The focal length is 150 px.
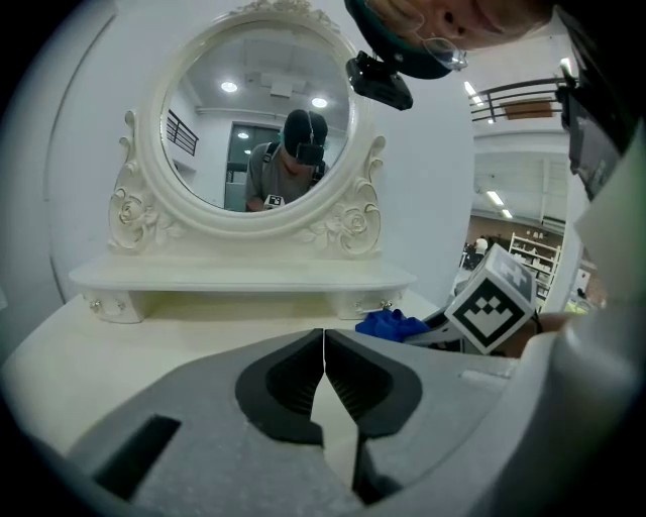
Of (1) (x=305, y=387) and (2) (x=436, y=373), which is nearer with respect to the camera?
(2) (x=436, y=373)

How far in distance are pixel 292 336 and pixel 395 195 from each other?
45.6 cm

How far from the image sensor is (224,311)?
25.5 cm

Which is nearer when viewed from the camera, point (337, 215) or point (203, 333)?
point (203, 333)

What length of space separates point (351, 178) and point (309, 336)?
33.3 centimetres

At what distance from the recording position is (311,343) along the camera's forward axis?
0.09 m

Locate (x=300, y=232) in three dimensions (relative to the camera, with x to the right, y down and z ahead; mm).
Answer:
(-49, -51, 325)

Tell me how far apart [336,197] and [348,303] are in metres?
0.23

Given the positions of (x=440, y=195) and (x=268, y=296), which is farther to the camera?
(x=440, y=195)

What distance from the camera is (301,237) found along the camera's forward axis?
329mm

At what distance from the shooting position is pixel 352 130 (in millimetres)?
295

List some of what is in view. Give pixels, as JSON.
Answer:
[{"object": "oval mirror", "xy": [257, 121]}]

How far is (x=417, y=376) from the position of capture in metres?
0.05

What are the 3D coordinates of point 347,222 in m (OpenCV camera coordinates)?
(0.058, -0.078, 0.349)

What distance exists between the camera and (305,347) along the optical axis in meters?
0.08

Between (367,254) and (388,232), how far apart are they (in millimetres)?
112

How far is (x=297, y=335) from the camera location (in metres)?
0.09

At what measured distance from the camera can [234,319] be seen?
0.799 feet
